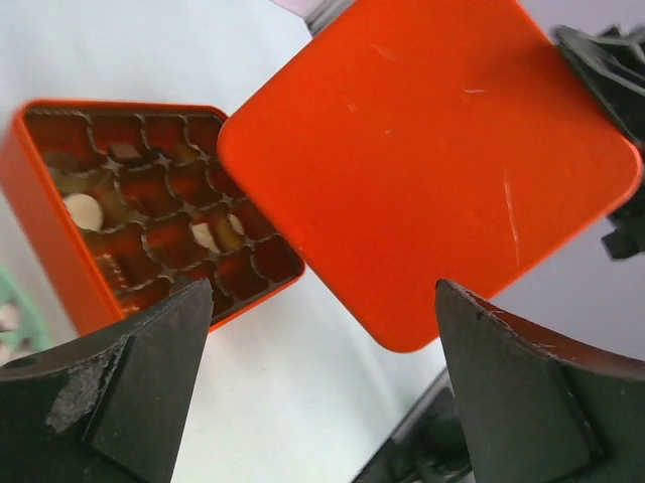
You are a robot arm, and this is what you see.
If the orange lid at (428, 145) were picked up and set down at the orange box at (175, 221), which way would it have moved across the image: left or right? Answer: Left.
Does moving the gripper forward 5 cm result in the fingertips passing the orange lid at (428, 145)? Answer: No.
